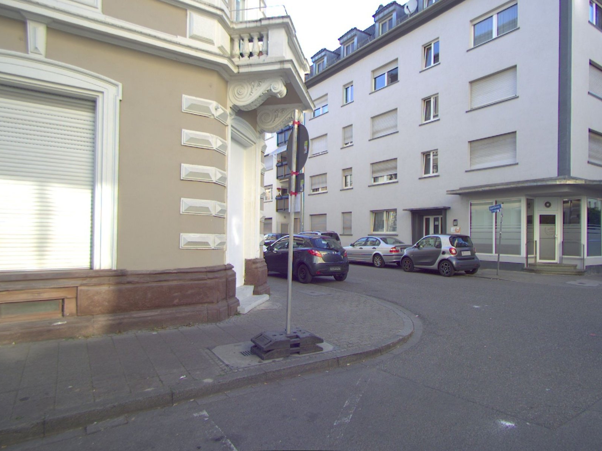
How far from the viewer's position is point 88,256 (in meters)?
5.49

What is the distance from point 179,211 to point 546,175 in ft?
47.2

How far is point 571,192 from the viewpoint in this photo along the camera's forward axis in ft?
49.5

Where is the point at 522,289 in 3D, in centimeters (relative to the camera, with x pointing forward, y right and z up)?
(973, 584, -163)

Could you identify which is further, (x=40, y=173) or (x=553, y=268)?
(x=553, y=268)

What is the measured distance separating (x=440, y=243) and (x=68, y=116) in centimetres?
1235

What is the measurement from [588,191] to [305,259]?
1258 centimetres

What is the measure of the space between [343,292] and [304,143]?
5.50m

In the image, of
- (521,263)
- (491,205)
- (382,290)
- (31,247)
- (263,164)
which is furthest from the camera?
(521,263)

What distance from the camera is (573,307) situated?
24.6 ft

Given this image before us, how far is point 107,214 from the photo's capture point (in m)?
5.40

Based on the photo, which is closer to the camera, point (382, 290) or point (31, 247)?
point (31, 247)

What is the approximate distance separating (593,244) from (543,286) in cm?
719

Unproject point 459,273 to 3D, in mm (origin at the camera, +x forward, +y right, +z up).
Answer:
(13681, 5876, -1719)

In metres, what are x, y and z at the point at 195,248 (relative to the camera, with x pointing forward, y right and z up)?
(6.12, -1.75, -0.36)

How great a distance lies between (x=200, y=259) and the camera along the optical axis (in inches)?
241

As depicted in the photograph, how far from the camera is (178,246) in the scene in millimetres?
5949

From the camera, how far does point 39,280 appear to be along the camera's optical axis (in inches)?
193

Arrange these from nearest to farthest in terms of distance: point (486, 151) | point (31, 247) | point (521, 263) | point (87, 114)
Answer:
point (31, 247) < point (87, 114) < point (521, 263) < point (486, 151)

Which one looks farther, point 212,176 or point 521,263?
point 521,263

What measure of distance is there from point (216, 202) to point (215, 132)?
1.16m

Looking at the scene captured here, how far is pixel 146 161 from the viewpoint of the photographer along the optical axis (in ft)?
18.7

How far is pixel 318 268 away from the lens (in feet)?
36.5
